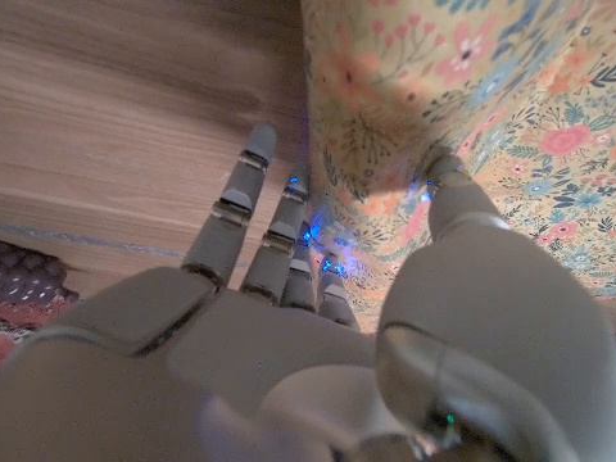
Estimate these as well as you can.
Judging by depth only, is pixel x=300, y=73 nearer to the viewer than pixel x=168, y=245? Answer in JSON. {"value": true}
Range to pixel x=267, y=64, in mm? Roughly is fine. Answer in JSON. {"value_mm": 153}
Pixel x=300, y=73 is how far from pixel x=184, y=73, in mm? Roughly is fine. Answer in JSON. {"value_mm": 64}
What's the as-the-crow-flies distance from pixel x=168, y=245 to pixel x=221, y=41, in mm? Roughly is fine. Answer in JSON. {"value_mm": 250}
Give me the depth of pixel x=184, y=73. Give it in mm. Roughly is fine. Answer in JSON. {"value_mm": 164}
Farther one, pixel x=221, y=41 or pixel x=85, y=257? Answer in JSON. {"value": "pixel x=85, y=257"}
Compute the depth of pixel x=131, y=198 in camera coordinates. Give it in mm. Roughly is fine. Answer in JSON. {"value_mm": 269}
How distant is pixel x=131, y=198 from pixel x=267, y=64, in mm? Roughly is fine. Answer in JSON. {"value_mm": 187}
